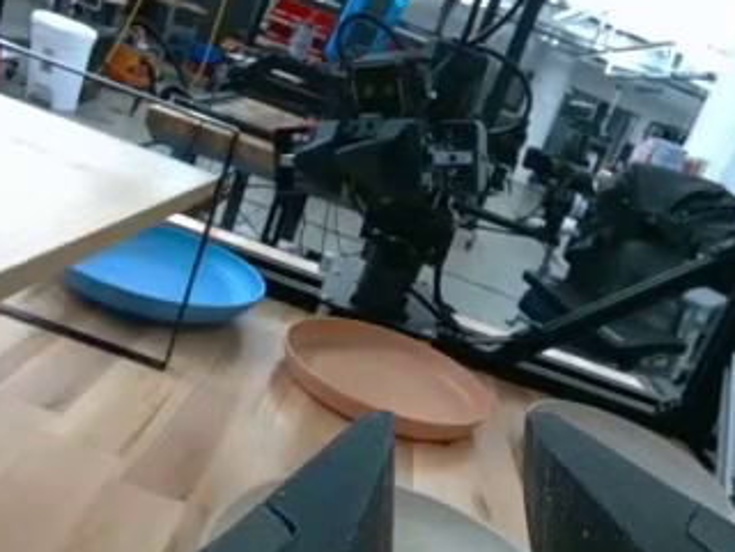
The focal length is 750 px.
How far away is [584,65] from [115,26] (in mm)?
3024

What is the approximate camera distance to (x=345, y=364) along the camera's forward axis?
671 millimetres

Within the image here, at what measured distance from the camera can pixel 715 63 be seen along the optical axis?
4.81 meters

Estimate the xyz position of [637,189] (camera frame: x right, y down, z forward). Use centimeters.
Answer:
(103.0, -32.7, 281.4)

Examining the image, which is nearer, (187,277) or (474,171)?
(474,171)

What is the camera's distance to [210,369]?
1.875 ft

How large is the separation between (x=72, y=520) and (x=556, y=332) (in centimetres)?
54.0

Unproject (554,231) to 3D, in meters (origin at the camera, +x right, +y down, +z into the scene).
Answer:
(0.510, -0.121, 2.014)

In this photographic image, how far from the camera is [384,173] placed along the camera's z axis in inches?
22.52

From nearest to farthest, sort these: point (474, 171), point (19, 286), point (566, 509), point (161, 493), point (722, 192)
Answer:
point (566, 509) < point (19, 286) < point (161, 493) < point (474, 171) < point (722, 192)

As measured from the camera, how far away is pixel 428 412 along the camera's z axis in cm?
63.2

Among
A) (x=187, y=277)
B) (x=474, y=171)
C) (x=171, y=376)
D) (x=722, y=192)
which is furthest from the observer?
(x=722, y=192)

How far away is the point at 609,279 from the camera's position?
280.4cm

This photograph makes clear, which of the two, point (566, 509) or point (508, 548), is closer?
point (566, 509)

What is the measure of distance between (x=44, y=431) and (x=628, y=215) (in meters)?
2.70

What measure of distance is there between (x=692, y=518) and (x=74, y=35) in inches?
207.28

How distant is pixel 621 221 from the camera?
2844mm

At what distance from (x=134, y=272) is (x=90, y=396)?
208 mm

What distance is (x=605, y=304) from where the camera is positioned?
758mm

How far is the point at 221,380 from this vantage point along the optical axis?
560 mm

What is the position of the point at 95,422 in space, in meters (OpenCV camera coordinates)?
(-0.164, 0.088, 0.451)

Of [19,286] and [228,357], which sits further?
[228,357]

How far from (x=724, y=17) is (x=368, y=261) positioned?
488.0 cm
